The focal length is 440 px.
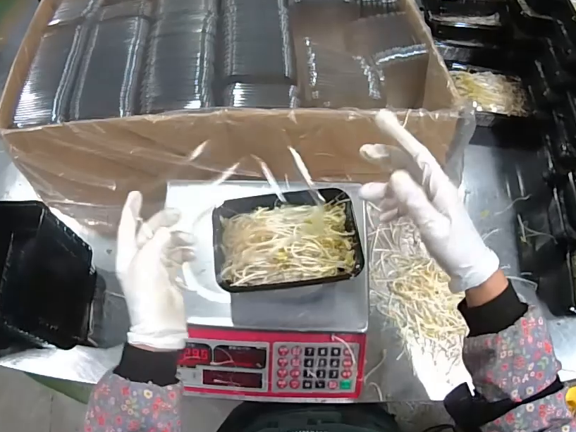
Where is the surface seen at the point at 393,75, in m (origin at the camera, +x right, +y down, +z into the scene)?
(0.174, -0.223, 0.659)

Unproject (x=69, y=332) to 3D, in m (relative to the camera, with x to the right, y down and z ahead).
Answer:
(-0.320, 0.176, 0.571)

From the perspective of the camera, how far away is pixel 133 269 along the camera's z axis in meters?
0.400

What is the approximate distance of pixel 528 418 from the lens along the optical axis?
32.4 cm

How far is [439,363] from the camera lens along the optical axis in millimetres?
627

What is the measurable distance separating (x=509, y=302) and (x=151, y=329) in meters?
0.338

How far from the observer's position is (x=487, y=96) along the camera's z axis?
75.8cm

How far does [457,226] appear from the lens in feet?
1.195

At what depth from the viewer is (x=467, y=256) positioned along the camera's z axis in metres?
0.359

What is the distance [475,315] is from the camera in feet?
1.267

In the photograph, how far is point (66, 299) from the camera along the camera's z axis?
55.8 centimetres

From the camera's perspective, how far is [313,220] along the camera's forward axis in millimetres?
538

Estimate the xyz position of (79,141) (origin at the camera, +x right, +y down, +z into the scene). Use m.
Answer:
(-0.314, -0.115, 0.599)
